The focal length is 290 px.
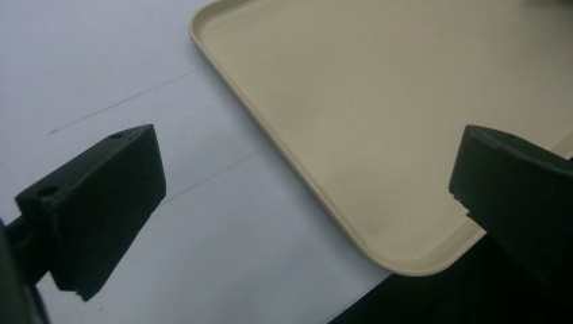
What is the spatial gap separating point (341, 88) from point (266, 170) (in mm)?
88

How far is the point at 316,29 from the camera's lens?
0.250m

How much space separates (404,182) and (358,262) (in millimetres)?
60

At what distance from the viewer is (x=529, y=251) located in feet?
0.224

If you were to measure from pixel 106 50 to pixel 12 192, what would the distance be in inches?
4.90

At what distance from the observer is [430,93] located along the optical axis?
221mm

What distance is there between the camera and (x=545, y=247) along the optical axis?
0.212ft

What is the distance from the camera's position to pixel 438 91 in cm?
22.3

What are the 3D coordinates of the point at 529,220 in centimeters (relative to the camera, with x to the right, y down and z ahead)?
(5.6, 1.4, 6.8)

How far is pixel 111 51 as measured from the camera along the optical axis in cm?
23.4

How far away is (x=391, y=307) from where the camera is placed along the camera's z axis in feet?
0.509

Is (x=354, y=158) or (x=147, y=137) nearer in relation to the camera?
(x=147, y=137)

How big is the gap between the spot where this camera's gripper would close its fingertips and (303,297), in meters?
0.091

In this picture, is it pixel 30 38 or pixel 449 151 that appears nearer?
pixel 449 151

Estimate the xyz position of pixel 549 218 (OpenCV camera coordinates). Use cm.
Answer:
(5.7, 1.2, 6.3)

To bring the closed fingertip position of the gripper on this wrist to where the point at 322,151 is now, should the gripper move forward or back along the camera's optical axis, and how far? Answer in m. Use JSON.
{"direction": "forward", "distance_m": 0.089}

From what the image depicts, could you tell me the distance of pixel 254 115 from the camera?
19.8 cm

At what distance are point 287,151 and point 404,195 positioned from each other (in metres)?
0.079

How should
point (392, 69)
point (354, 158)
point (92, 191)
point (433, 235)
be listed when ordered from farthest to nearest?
point (392, 69) → point (354, 158) → point (433, 235) → point (92, 191)

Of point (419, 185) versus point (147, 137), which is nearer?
point (147, 137)

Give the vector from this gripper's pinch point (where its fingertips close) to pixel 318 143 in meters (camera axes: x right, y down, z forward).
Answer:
(0.017, -0.008, 0.091)

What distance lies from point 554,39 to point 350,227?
0.250 m

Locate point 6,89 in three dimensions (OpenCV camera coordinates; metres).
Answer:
(-0.205, -0.053, 0.213)

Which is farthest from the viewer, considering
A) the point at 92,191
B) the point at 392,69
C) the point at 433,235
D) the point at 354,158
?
the point at 392,69

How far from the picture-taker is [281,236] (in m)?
0.171

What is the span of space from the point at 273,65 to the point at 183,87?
0.071 metres

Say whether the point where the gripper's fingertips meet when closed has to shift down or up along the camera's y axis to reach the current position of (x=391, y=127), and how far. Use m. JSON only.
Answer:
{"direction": "up", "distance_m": 0.020}
